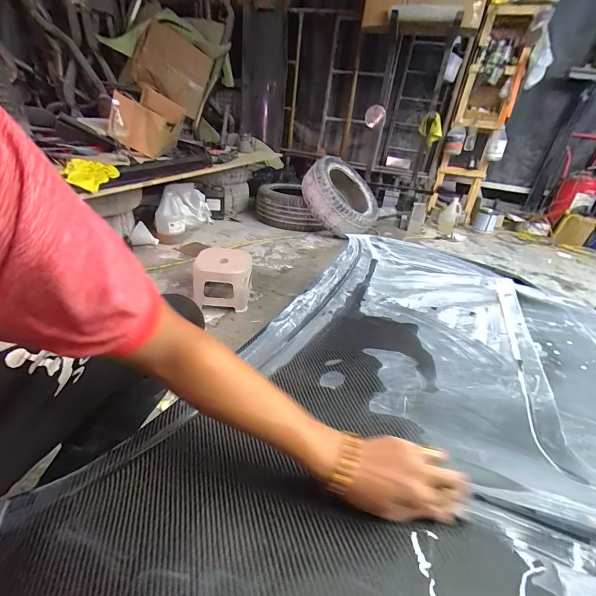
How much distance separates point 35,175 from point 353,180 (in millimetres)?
2424

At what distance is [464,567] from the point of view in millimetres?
324

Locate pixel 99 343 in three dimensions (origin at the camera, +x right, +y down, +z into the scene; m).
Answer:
(-0.170, 0.039, 0.265)

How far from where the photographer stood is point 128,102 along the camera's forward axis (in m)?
1.781

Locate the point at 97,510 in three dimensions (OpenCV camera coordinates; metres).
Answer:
(-0.239, 0.253, 0.369)

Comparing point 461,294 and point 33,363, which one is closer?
point 33,363

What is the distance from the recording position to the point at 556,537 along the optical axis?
13.96 inches

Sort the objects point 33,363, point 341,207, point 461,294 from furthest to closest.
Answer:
1. point 341,207
2. point 461,294
3. point 33,363

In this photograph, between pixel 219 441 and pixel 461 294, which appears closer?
pixel 219 441

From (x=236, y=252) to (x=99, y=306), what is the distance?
116.8 centimetres

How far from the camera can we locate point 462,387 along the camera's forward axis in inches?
19.35

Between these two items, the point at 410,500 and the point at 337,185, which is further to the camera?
the point at 337,185

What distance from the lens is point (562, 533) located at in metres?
0.358

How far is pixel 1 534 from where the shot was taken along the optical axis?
34.9cm

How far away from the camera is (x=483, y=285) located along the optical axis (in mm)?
812

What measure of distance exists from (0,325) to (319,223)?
206.1cm

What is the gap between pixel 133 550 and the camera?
0.335m

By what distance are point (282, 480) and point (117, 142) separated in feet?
6.605

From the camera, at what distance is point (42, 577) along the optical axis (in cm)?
31.8

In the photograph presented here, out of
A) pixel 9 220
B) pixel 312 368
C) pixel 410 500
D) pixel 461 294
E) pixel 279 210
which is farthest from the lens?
pixel 279 210

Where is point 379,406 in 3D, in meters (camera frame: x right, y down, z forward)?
(0.132, 0.175, 0.500)

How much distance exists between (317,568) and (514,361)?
17.52 inches

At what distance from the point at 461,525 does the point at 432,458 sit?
7.7 cm
